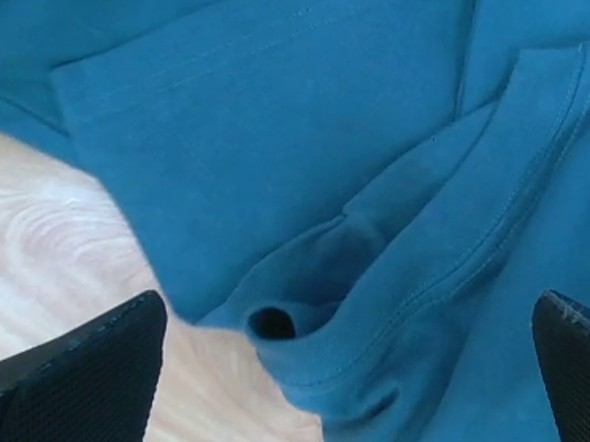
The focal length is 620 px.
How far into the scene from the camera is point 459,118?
0.228 m

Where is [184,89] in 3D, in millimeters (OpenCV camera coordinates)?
(-40, -48, 231)

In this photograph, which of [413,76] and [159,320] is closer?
[159,320]

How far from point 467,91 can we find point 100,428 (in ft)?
0.570

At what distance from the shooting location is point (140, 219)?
0.244 m

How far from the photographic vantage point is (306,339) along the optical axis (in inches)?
7.96

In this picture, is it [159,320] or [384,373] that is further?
[384,373]

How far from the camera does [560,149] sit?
215mm

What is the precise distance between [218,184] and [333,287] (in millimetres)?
59

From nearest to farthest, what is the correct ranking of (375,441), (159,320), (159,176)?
(159,320)
(375,441)
(159,176)

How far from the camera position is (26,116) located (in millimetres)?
240

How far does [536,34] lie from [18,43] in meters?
0.191

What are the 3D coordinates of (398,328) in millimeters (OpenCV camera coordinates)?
(39, 40, 225)

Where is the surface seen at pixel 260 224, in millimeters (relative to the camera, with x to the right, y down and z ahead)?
(-13, 1, 239)

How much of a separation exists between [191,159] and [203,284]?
0.164ft

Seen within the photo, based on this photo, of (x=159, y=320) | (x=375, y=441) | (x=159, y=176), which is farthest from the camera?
(x=159, y=176)

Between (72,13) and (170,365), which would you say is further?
(170,365)

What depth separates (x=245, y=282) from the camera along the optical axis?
238 millimetres

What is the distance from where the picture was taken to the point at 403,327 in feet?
0.740

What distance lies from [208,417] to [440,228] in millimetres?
124

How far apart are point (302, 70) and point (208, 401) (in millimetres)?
139

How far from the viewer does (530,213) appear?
21.1 centimetres

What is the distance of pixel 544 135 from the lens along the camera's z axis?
217 mm
